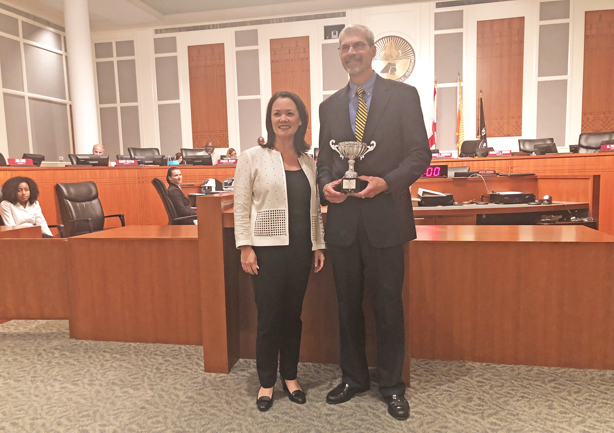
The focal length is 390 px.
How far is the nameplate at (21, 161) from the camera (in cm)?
514.8
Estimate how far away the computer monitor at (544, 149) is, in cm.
560.2
